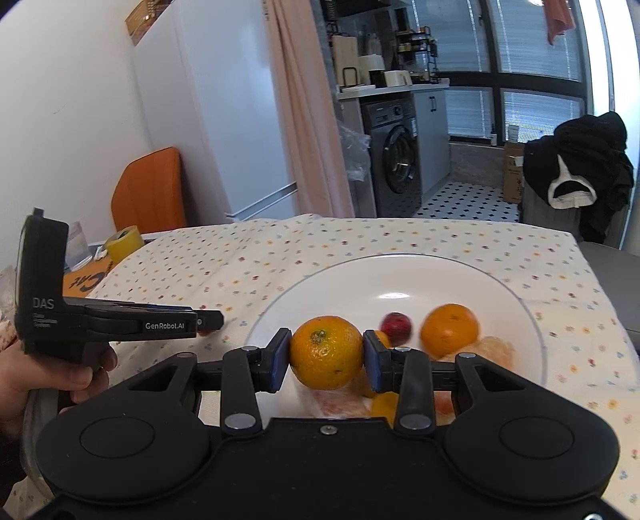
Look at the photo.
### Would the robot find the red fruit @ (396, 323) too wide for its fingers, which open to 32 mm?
no

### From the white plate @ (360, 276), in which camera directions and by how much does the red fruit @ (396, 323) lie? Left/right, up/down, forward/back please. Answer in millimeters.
right 23 mm; down 34 mm; back 40 mm

